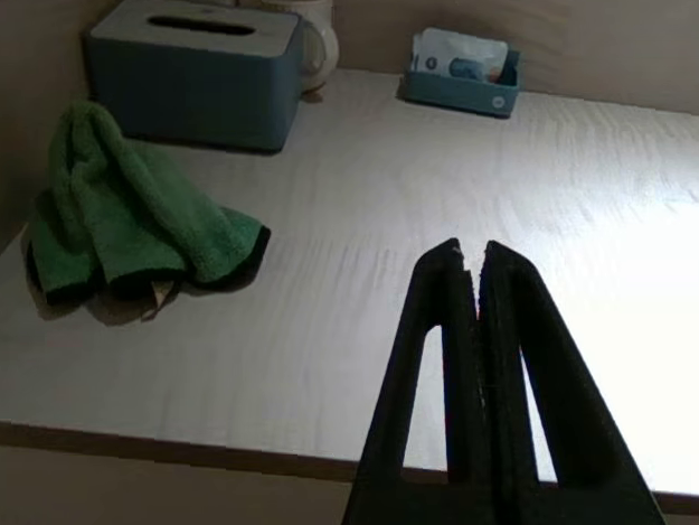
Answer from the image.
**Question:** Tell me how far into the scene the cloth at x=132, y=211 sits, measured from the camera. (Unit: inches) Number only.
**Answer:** 19.3

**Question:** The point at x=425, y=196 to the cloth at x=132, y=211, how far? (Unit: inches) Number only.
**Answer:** 9.6

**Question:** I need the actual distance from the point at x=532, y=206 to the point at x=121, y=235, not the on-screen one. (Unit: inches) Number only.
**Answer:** 13.2

